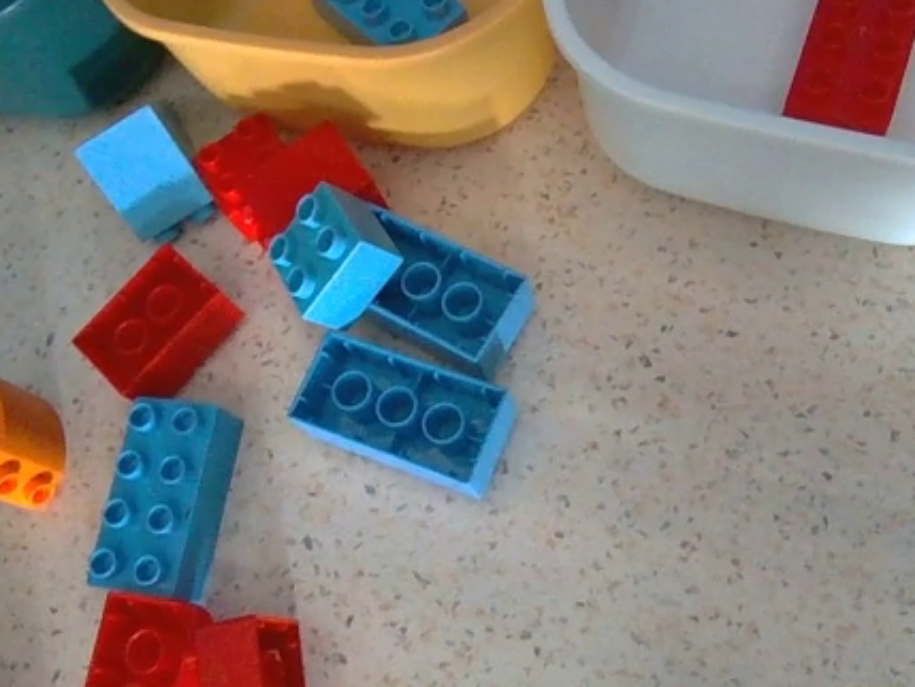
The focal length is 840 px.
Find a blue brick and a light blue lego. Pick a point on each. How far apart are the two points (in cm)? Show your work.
Blue brick: pixel (175, 461), depth ≈ 26.6 cm
Light blue lego: pixel (139, 163), depth ≈ 29.5 cm
Gap in the image plane ≈ 10.8 cm
Depth gap = 29.5 - 26.6 = 2.9 cm
Straight-line distance = √(gap in the image plane² + depth gap²) = √(10.8² + 2.9²) = 11.2 cm
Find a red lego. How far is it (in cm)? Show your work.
Position in the image: (864, 28)
Opposite edges: (810, 22), (911, 50)
Size in pixels = √((911 - 810)² + (50 - 22)²) = 105 px
Actual size ≈ 3.2 cm
Depth = focal length × actual size / size in pixels = 840 × 3.2 / 105 = 25.6 cm
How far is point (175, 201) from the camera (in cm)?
30.3
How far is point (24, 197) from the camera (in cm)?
34.0
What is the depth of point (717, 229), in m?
0.28
